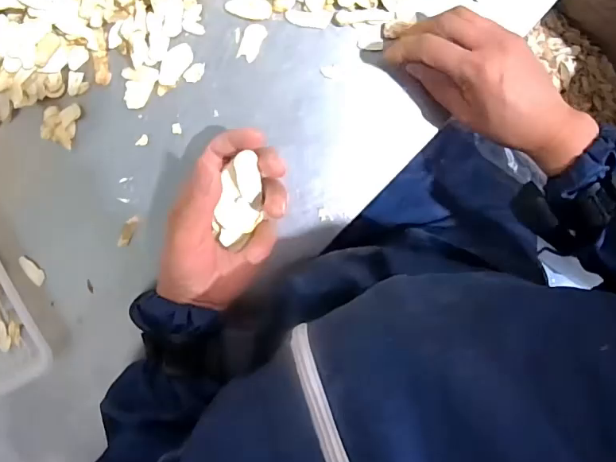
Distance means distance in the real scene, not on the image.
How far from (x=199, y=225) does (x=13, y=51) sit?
213 millimetres

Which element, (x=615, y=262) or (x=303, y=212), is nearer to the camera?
(x=615, y=262)

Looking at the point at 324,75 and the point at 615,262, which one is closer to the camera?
the point at 615,262

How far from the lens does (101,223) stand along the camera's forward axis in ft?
1.340

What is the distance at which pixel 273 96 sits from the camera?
393mm

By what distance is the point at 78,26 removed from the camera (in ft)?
1.158

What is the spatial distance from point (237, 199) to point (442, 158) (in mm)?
222

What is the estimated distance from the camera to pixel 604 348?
186 millimetres

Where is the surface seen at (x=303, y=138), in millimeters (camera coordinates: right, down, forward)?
(-3, -76, 399)

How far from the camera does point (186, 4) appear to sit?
367mm

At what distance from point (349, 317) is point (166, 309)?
166 millimetres

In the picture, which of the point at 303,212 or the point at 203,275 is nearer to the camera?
the point at 203,275

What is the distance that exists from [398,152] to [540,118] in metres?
0.124

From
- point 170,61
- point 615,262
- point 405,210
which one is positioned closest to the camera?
point 615,262

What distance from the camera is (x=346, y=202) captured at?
1.338ft

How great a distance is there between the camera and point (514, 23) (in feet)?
1.249

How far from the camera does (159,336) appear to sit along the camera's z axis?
0.367m

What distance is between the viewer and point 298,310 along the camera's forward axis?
0.379 meters

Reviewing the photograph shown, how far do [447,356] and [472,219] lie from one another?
291mm

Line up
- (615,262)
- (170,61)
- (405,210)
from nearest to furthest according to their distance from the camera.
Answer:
(615,262) < (170,61) < (405,210)

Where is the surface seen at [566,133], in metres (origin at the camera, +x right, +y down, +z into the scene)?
(0.191, -0.069, 0.319)

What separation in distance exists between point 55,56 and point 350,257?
0.305 metres

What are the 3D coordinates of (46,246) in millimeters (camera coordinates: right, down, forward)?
(-244, 17, 412)
